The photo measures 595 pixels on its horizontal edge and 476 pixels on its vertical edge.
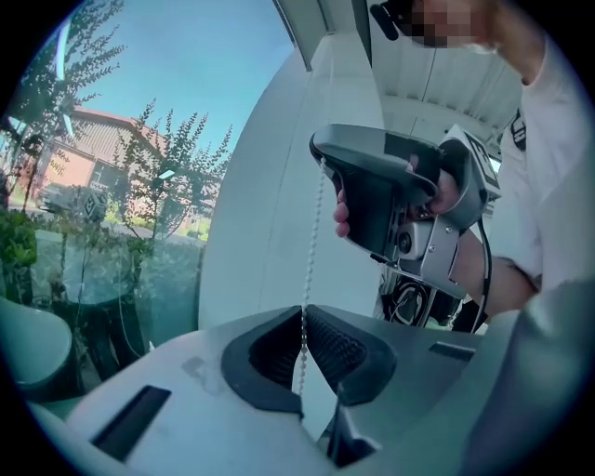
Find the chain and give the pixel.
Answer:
(312, 241)

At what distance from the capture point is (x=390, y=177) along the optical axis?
0.086m

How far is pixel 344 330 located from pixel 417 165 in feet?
0.359

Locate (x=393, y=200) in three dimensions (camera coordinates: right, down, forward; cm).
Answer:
(8.1, -3.2, 10.4)

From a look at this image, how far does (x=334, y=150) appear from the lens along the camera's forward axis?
9.1 centimetres

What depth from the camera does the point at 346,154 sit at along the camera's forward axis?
9.0 cm

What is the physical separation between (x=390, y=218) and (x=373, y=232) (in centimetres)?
2.0

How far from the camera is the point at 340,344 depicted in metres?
0.065

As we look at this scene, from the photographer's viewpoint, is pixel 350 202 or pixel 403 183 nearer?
pixel 403 183

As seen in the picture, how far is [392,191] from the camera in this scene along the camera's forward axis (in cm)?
10.2

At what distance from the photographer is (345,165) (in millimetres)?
100

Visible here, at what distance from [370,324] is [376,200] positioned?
0.315 ft

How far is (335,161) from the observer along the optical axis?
0.331 feet

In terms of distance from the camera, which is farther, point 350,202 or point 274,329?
point 350,202

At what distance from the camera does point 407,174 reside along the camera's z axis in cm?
7.4

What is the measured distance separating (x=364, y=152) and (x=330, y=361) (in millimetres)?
140

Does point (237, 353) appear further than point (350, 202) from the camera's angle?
No

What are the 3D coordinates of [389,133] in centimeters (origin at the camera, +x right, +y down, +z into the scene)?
(6.2, -7.2, 7.3)
